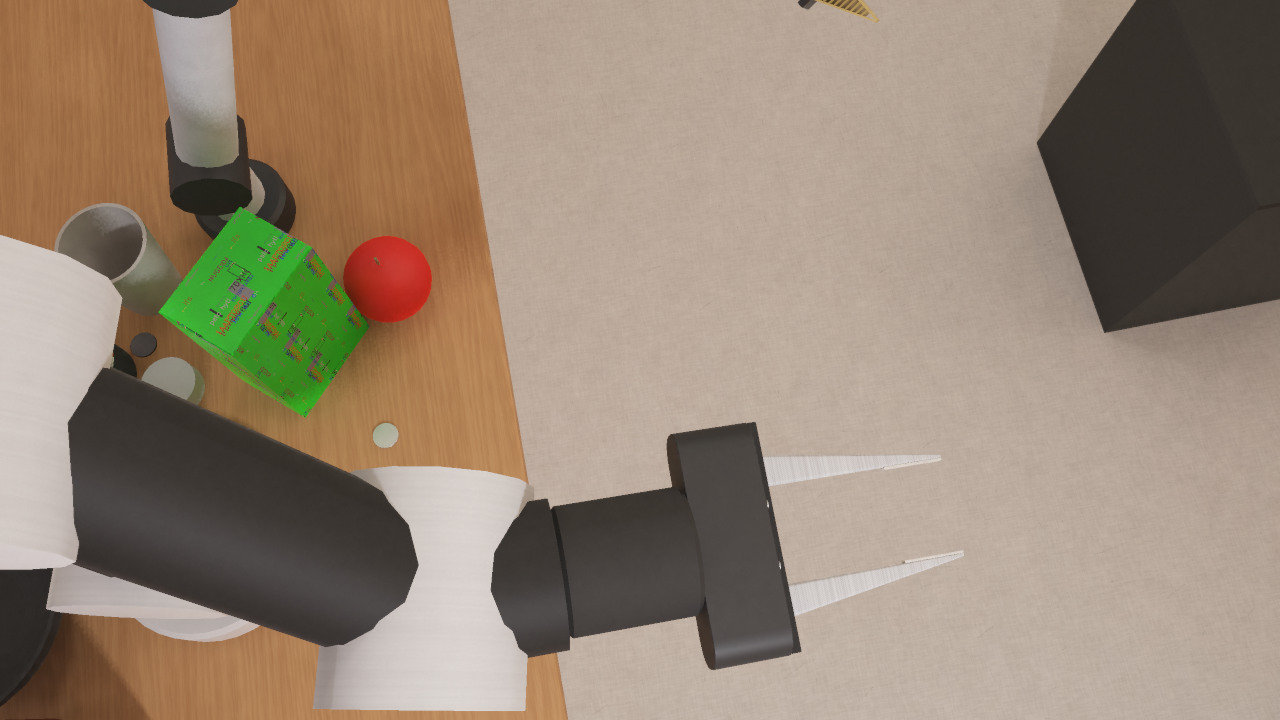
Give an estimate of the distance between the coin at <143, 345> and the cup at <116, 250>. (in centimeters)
8.1 cm
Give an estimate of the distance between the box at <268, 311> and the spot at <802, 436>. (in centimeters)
121.8 cm
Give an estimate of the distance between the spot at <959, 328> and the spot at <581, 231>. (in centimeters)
70.0 cm
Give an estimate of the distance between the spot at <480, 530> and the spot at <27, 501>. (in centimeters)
20.5 cm
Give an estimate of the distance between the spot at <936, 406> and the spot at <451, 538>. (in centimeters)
142.8 cm
